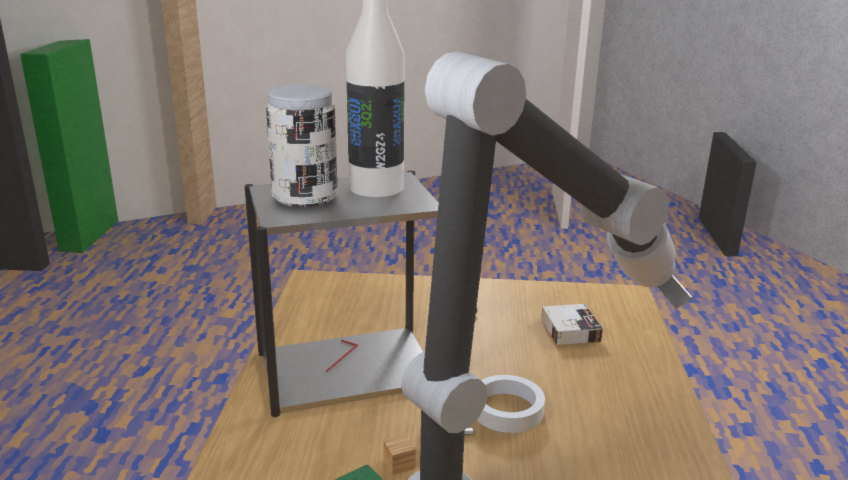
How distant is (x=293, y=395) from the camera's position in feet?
3.50

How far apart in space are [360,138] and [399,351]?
1.150ft

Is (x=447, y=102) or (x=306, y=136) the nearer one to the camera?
(x=447, y=102)

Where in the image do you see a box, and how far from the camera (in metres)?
[571,324], 1.226 metres

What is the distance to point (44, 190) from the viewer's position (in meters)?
3.31

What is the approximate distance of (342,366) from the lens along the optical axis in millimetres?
1133

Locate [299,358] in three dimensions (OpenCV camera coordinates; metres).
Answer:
(-0.187, 0.178, 1.151)

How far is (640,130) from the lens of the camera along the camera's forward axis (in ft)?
13.49

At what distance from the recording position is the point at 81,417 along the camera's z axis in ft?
7.18

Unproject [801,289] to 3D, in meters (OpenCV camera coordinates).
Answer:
(1.476, 0.194, 2.995)

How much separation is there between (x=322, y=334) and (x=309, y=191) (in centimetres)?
33.1

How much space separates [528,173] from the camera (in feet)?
13.82

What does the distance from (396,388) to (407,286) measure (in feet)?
0.59

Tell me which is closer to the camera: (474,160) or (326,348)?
(474,160)

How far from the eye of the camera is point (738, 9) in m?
3.41

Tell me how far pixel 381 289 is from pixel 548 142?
0.71 metres

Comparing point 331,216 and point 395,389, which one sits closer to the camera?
point 331,216

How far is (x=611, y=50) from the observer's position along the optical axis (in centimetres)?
422.0
